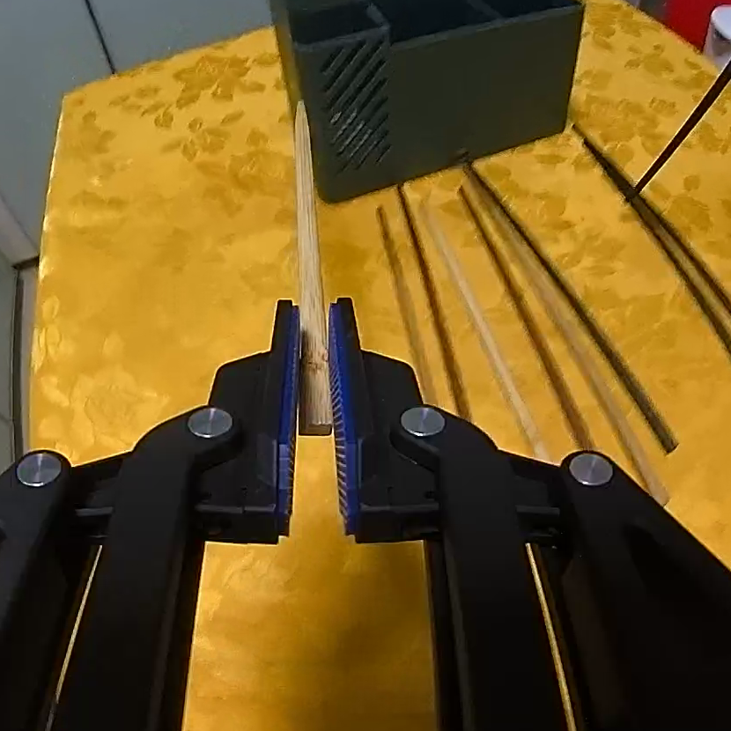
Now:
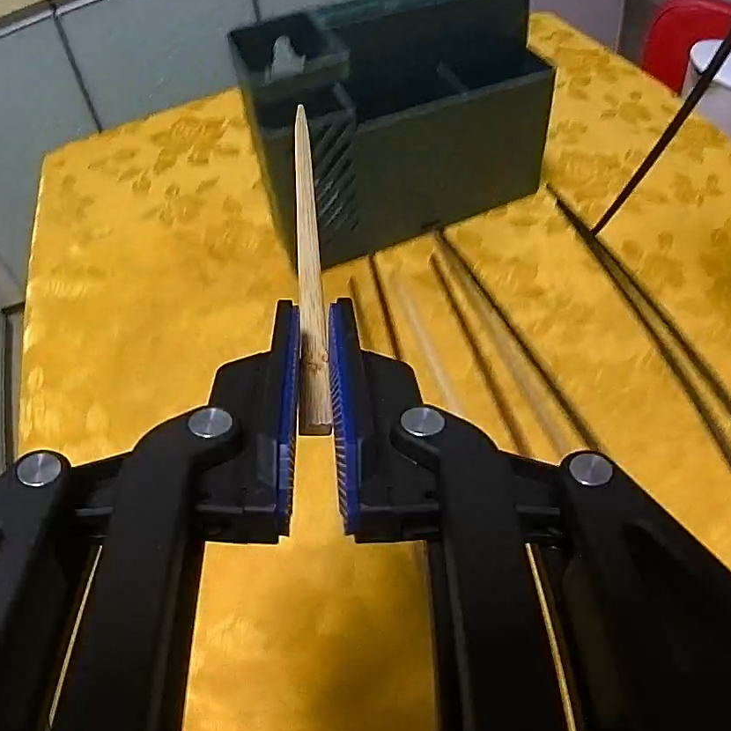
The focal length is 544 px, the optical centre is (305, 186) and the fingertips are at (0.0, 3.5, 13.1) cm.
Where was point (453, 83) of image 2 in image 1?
[485, 11]
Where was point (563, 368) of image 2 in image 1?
[594, 300]
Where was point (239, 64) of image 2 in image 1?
out of view
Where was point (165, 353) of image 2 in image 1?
[186, 281]
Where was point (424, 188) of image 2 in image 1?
[453, 118]
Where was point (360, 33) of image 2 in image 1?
out of view
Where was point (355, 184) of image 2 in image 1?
[386, 107]
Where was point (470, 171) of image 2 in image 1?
[499, 104]
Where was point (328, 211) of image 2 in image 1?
[355, 138]
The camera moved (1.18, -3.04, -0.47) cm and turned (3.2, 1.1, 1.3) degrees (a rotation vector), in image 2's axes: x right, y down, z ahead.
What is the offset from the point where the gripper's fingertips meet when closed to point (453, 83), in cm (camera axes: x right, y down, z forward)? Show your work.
Match in image 1: (485, 11)
Lens distortion: too large to triangulate
Depth ≈ 34.2 cm
Right of the camera ≈ 9.6 cm
Down from the camera ≈ -6.7 cm
Offset = (right, down, depth) − fingertips = (9.6, -6.7, 34.2) − (0.0, 3.5, 13.1) = (9.6, -10.2, 21.1) cm
Between the fingers? no
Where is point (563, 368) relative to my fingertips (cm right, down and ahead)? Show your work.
Match in image 1: (594, 300)
Lens distortion: too large to triangulate
Depth ≈ 29.1 cm
Right of the camera ≈ 15.7 cm
Down from the camera ≈ 11.1 cm
Offset = (right, down, depth) − fingertips = (15.7, 11.1, 29.1) − (0.0, 3.5, 13.1) = (15.7, 7.6, 16.0) cm
Between the fingers? no
